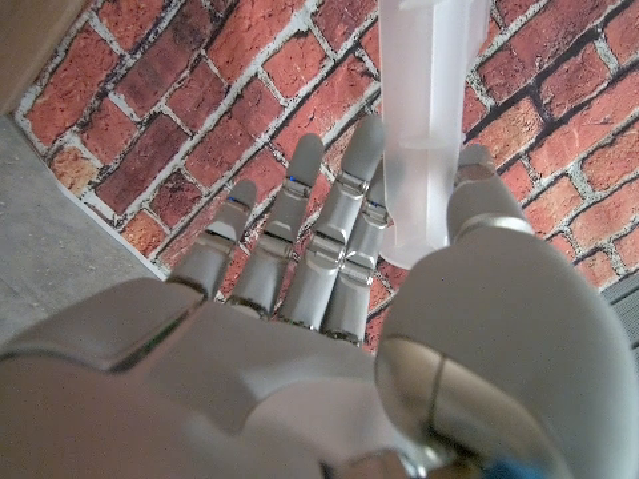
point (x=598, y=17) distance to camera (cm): 37.6
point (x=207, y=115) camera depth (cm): 47.5
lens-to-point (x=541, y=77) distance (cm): 40.0
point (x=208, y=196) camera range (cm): 50.9
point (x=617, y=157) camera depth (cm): 41.7
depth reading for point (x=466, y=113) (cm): 43.0
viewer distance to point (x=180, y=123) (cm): 48.4
